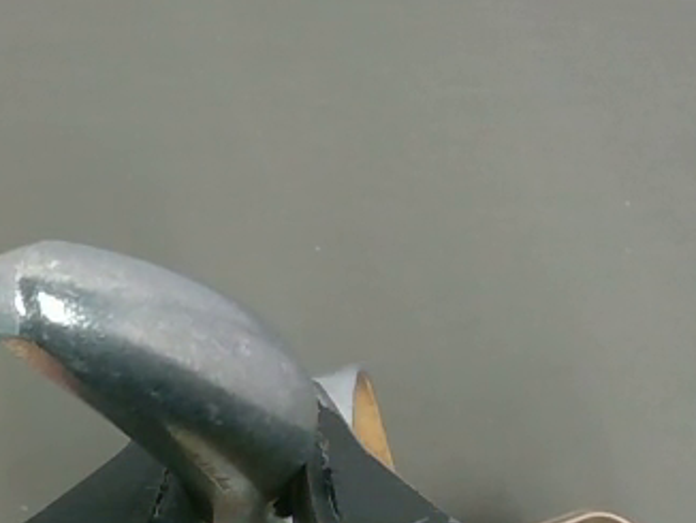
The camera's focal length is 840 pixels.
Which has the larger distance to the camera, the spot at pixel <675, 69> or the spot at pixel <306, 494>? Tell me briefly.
The spot at pixel <675, 69> is farther.
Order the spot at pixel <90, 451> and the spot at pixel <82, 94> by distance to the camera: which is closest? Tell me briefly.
That would be the spot at pixel <90, 451>.
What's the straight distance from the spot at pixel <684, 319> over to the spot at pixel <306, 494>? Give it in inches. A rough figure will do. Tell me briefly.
I get 15 inches.
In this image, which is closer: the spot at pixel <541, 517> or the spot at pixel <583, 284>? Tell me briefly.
Should be the spot at pixel <541, 517>.
